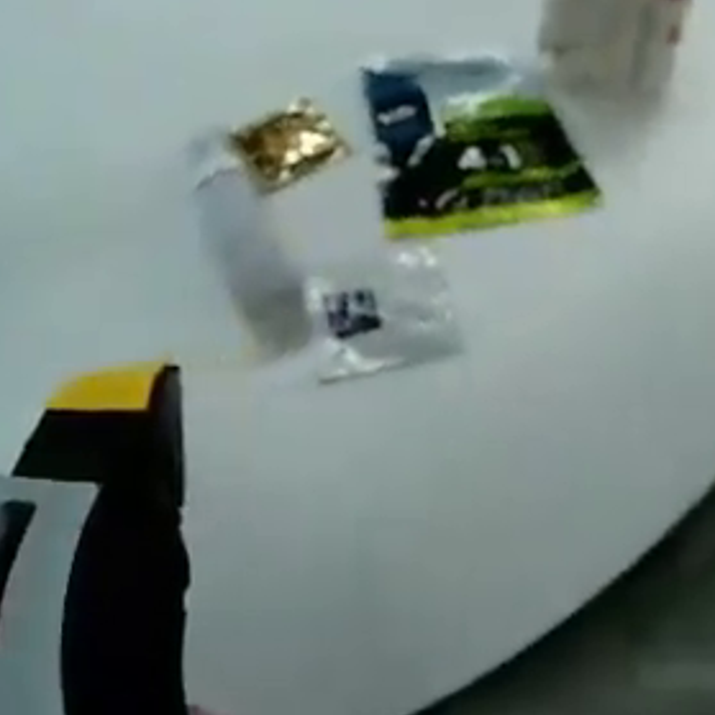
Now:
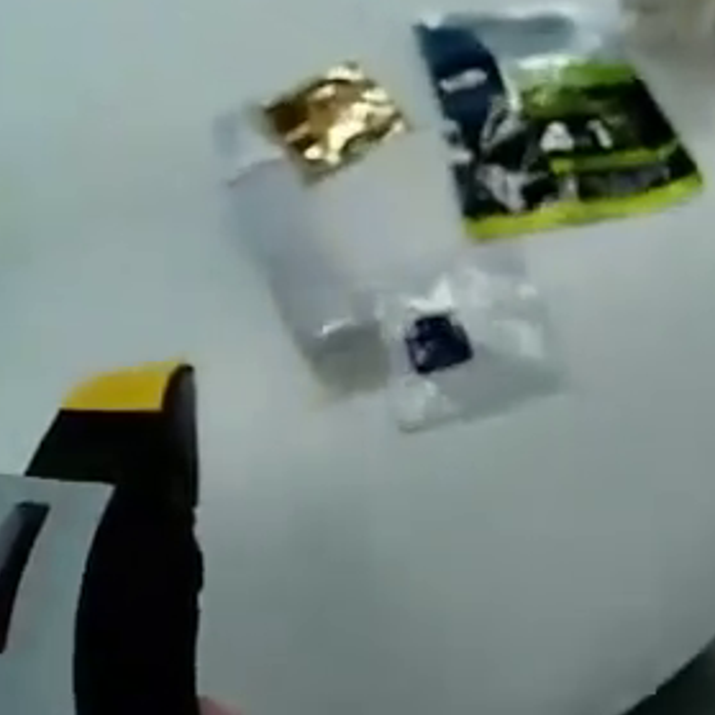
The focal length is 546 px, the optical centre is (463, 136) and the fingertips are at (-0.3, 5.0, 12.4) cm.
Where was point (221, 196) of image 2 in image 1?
[190, 206]
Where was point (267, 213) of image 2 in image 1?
[224, 211]
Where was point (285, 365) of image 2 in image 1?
[230, 332]
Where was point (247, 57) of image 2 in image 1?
[215, 91]
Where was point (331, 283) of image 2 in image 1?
[273, 271]
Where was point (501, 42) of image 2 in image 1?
[434, 82]
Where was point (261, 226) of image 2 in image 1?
[218, 220]
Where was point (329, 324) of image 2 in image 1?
[267, 301]
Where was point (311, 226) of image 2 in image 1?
[261, 228]
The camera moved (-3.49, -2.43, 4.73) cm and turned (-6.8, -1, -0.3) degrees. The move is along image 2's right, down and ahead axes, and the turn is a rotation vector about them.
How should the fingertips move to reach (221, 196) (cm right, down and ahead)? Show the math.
In image 1: (190, 206)
Lens distortion: significant, but it mostly cancels in the depth
Corrected for the turn = (190, 206) rotated by (6.8, 1, 0.3) degrees = (204, 139)
Shift in y = 139 - 196 = -57 px
Pixels from centre = 139 - 136 = 3 px
Depth = (focal length * move down - pixels from centre * move ahead) / shift = (546 * (-2.43) - 3 * 4.73) / (-57) = (-1326.78 - 14.19) / (-57) = -1340.97 / (-57) = 23.5 cm
Right of the camera ≈ -11.3 cm
Down from the camera ≈ 2.8 cm
From the fingertips = (right, down, depth) - fingertips = (-11.3, 2.8, 23.5) - (-0.3, 5.0, 12.4) = (-11.0, -2.2, 11.1) cm
Between the fingers? no
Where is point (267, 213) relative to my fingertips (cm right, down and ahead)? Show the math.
In image 1: (224, 211)
Lens distortion: significant, but it mostly cancels in the depth
Corrected for the turn = (224, 211) rotated by (6.8, 1, 0.3) degrees = (237, 144)
Shift in y = 144 - 213 = -69 px
Pixels from centre = 144 - 136 = 8 px
Depth = (focal length * move down - pixels from centre * move ahead) / shift = (546 * (-2.43) - 8 * 4.73) / (-69) = (-1326.78 - 37.84) / (-69) = -1364.62 / (-69) = 19.8 cm
Right of the camera ≈ -7.5 cm
Down from the camera ≈ 3.0 cm
From the fingertips = (right, down, depth) - fingertips = (-7.5, 3.0, 19.8) - (-0.3, 5.0, 12.4) = (-7.2, -2.0, 7.4) cm
Between the fingers? no
